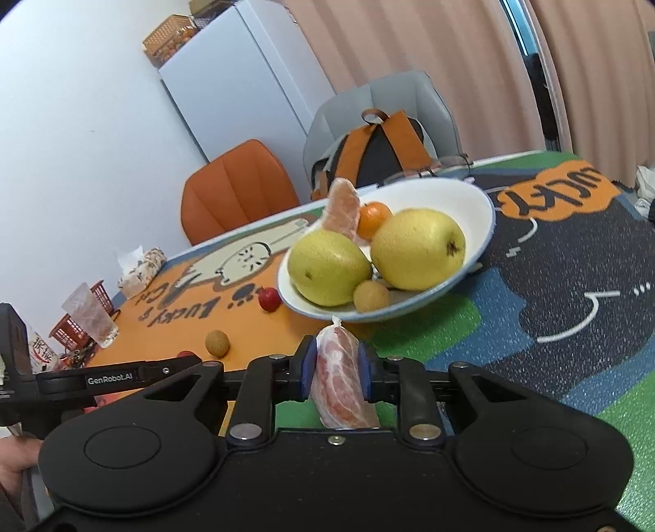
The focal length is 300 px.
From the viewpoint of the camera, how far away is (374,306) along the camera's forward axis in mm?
212

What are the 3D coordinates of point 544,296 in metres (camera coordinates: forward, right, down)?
(0.178, 0.146, 0.018)

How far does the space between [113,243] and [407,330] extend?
1020 mm

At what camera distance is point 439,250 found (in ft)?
0.608

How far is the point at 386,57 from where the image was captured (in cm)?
115.2

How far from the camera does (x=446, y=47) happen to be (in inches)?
40.58

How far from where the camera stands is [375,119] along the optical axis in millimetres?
704

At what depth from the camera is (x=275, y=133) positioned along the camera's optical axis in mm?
1072

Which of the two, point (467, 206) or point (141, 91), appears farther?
point (141, 91)

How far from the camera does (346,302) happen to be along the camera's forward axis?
9.46 inches

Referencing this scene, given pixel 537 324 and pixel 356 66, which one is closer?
pixel 537 324

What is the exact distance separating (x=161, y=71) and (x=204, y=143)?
426mm

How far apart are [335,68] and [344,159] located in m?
0.875

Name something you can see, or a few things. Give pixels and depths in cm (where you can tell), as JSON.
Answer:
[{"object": "peeled pomelo segment", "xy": [342, 379], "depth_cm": 11.4}, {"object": "glass", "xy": [90, 315]}, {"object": "tan fruit", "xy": [371, 296], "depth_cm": 21.4}, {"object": "white bowl", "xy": [459, 197], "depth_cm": 27.3}]

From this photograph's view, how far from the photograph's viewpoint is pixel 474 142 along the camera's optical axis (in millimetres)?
1270

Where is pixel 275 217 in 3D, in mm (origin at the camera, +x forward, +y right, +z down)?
(584, -119, -105)

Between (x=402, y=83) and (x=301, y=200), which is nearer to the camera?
(x=402, y=83)

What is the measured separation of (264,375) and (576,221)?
28.2cm
